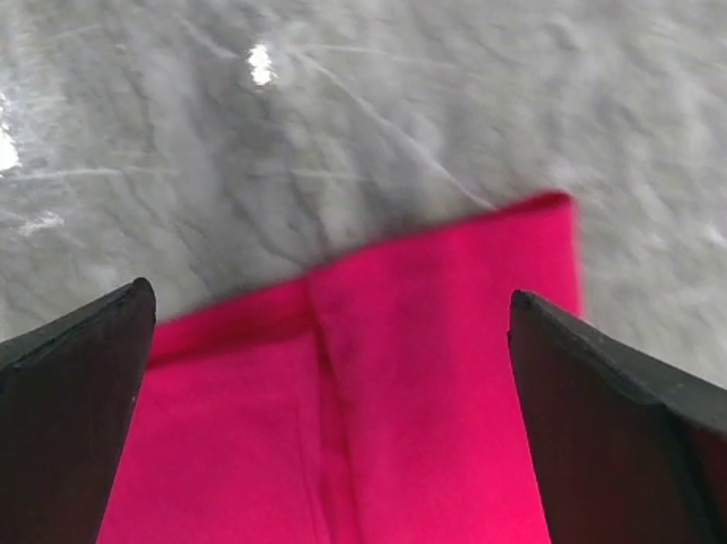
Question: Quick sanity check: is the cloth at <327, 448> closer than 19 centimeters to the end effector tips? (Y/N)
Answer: Y

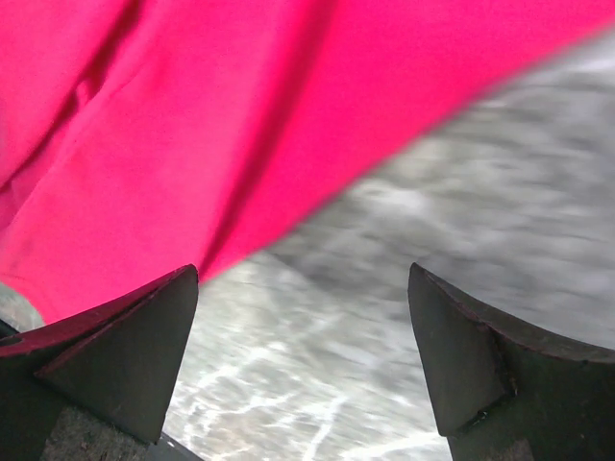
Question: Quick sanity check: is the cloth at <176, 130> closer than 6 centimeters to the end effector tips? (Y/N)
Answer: N

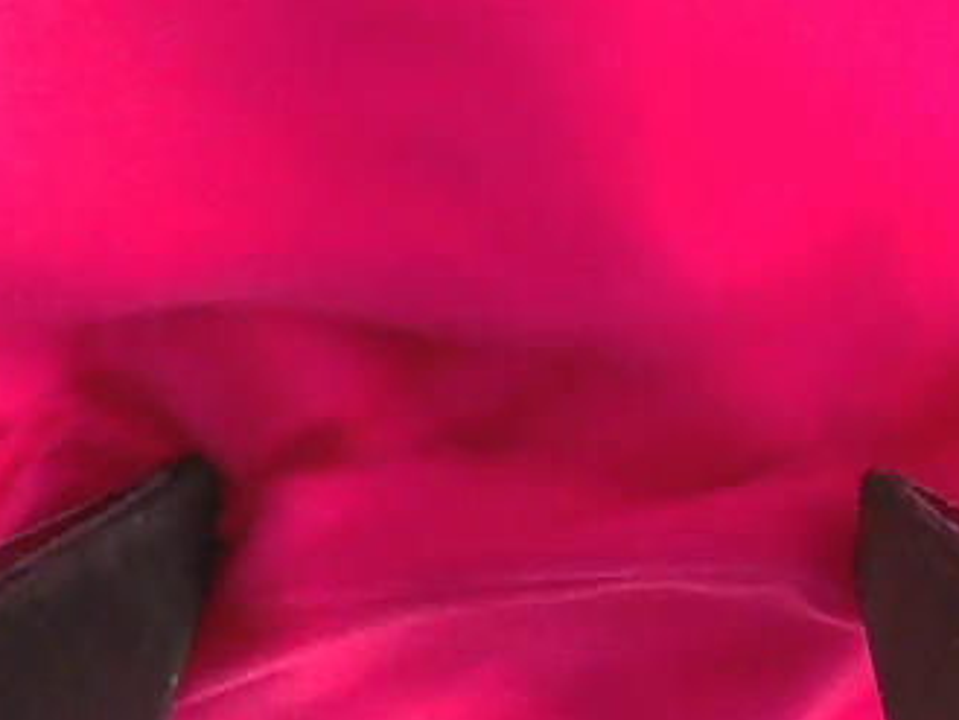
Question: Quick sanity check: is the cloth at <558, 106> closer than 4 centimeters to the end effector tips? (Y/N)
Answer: N

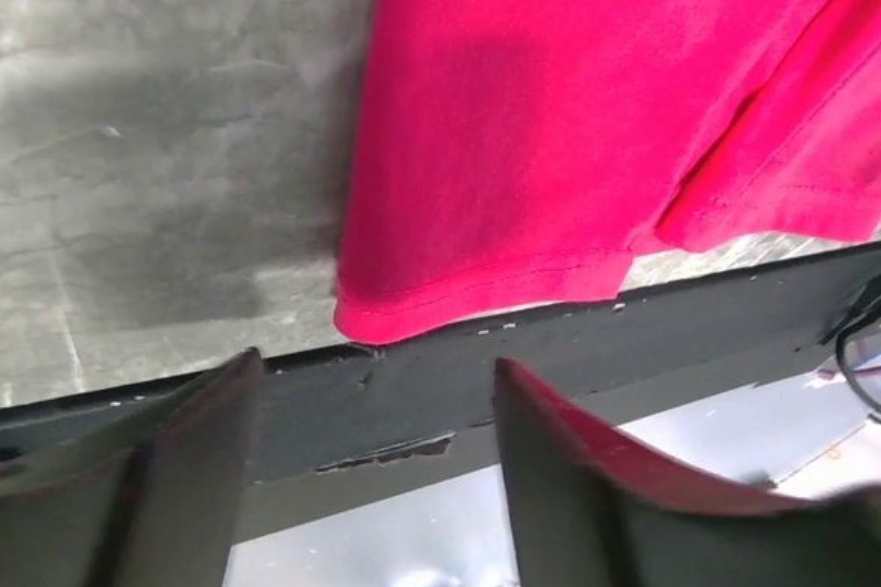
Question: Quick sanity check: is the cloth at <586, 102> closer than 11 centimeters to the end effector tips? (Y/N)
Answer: Y

